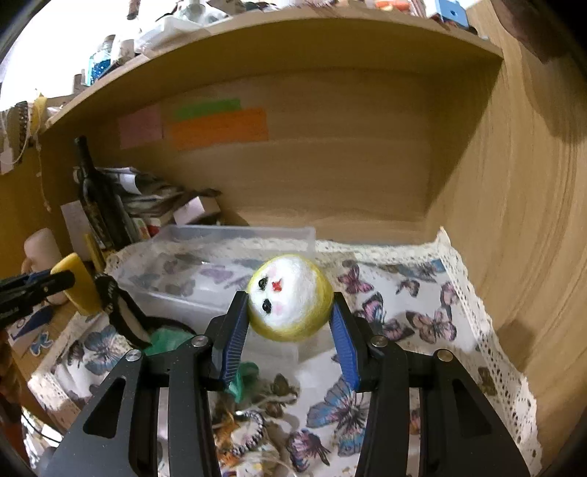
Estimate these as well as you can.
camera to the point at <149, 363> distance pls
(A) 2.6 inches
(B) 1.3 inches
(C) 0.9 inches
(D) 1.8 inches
(A)
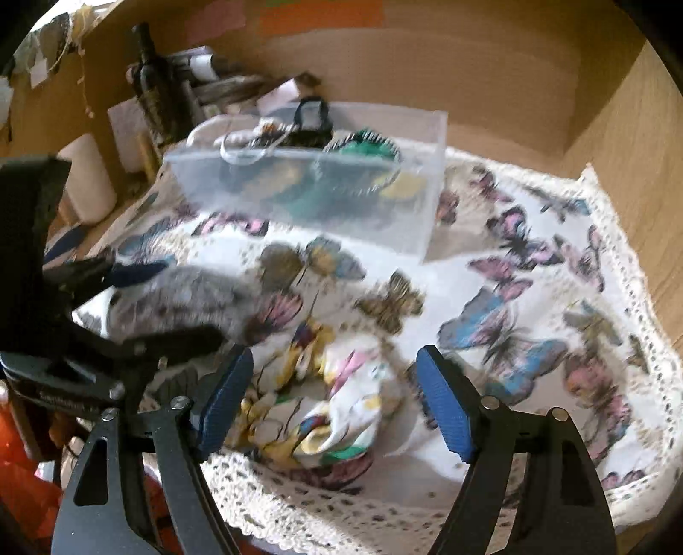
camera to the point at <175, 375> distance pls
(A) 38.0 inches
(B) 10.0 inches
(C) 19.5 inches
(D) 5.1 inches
(D)
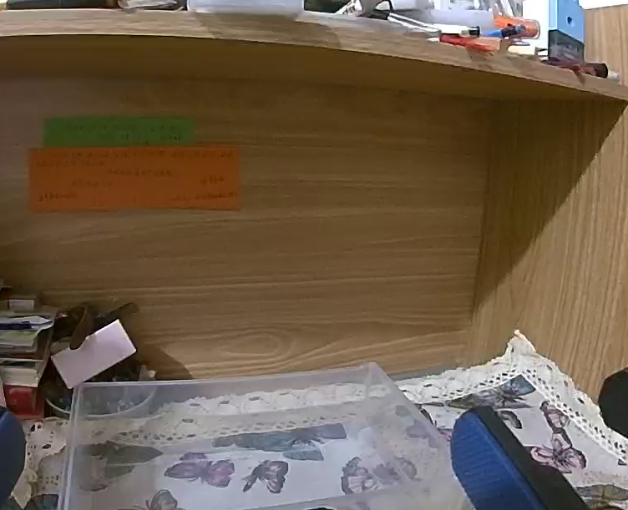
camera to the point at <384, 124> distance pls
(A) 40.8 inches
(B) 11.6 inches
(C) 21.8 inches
(C)
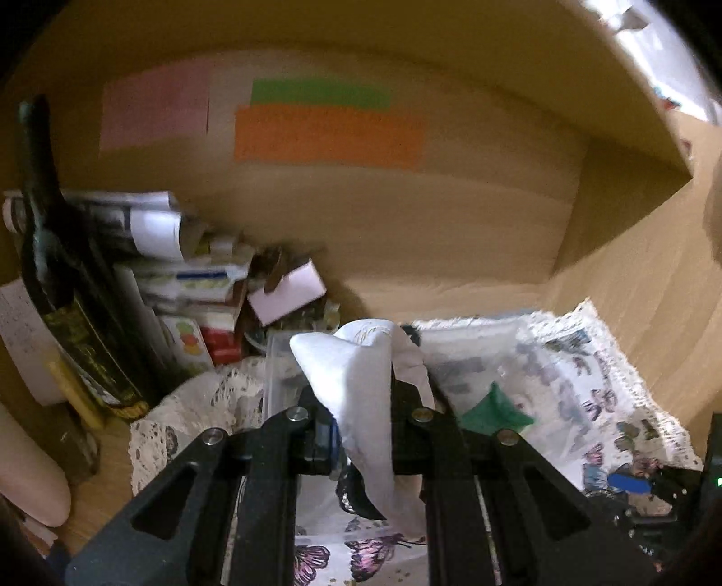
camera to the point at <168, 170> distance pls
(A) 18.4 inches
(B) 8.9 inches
(B)
